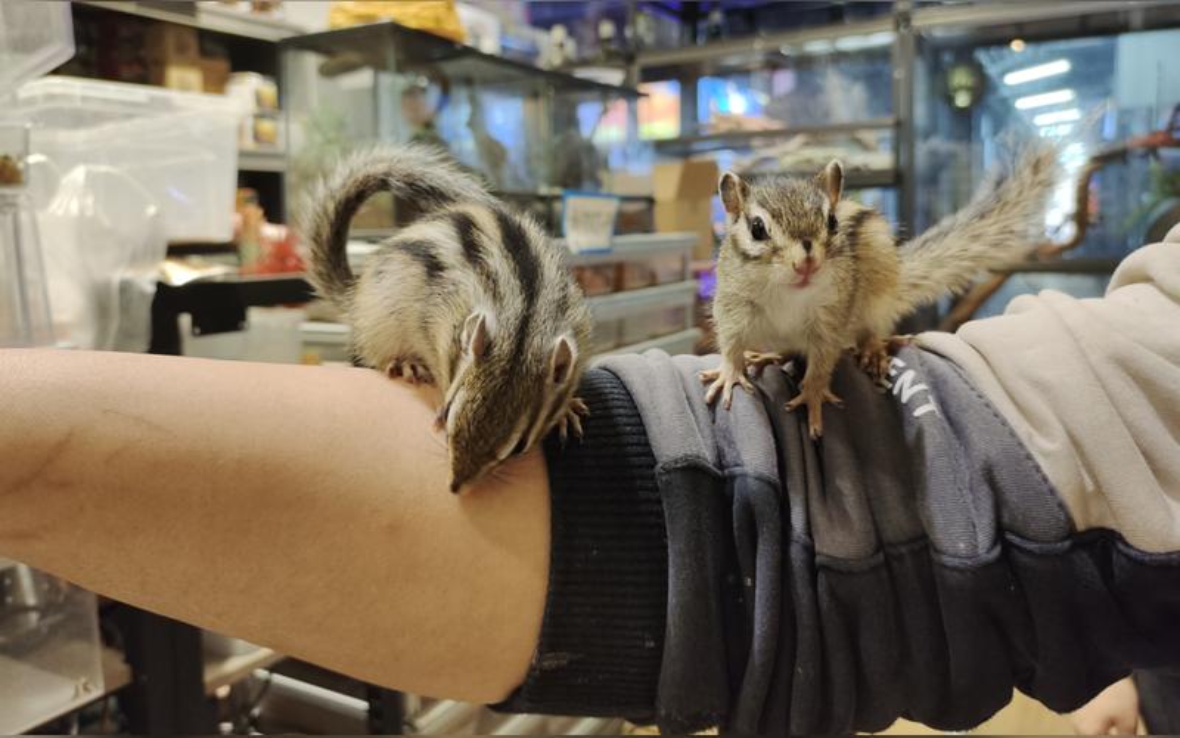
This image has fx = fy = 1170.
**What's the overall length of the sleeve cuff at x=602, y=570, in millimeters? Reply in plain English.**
The estimate for the length of the sleeve cuff at x=602, y=570 is 87 millimeters.

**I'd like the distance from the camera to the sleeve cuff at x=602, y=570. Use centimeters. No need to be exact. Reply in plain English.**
From the lens, the sleeve cuff at x=602, y=570 is about 30 centimeters away.

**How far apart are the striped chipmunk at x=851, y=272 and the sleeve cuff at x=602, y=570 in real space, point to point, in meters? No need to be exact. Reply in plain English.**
The actual distance between the striped chipmunk at x=851, y=272 and the sleeve cuff at x=602, y=570 is close to 0.12 meters.

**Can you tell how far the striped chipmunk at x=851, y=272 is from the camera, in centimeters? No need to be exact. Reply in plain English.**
The distance between the lens and the striped chipmunk at x=851, y=272 is 36 centimeters.

